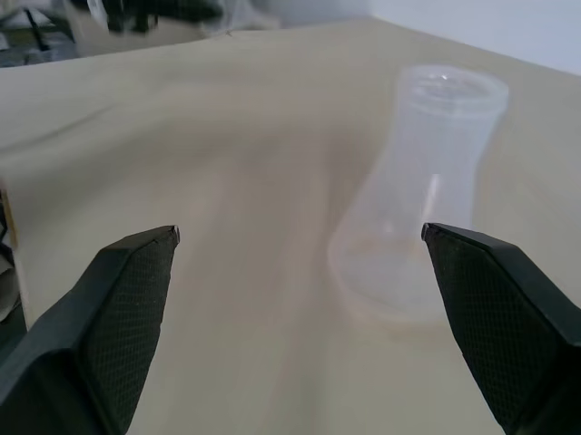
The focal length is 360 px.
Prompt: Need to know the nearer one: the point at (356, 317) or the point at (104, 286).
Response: point at (104, 286)

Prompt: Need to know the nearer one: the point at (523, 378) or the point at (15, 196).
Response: point at (523, 378)

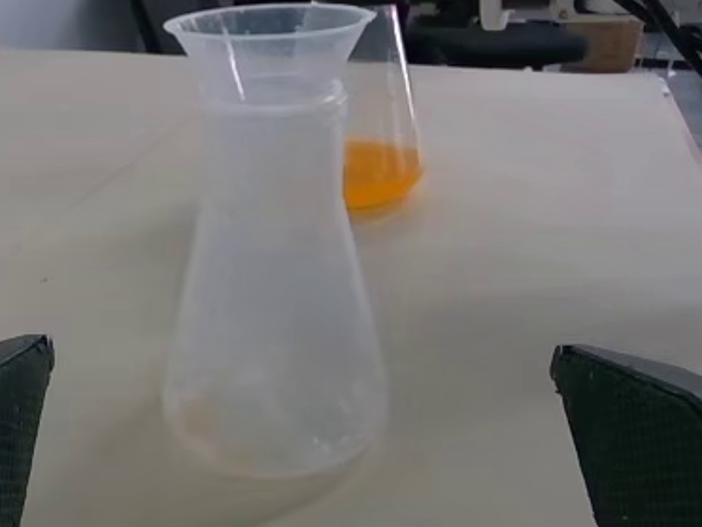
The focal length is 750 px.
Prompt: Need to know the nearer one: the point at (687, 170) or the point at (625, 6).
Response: point at (625, 6)

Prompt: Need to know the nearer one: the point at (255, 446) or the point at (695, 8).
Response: point at (255, 446)

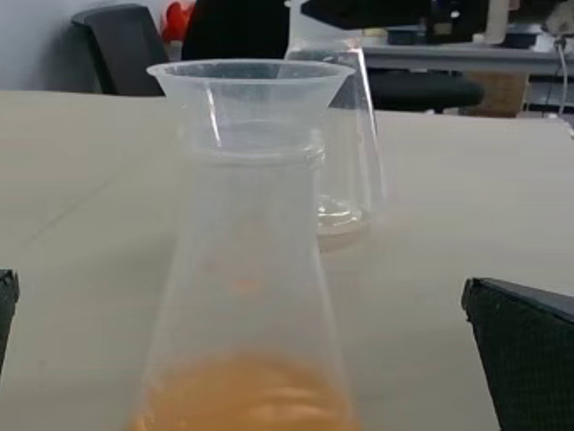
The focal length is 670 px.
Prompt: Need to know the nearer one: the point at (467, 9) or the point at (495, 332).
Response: point at (495, 332)

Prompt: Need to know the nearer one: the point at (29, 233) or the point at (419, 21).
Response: point at (419, 21)

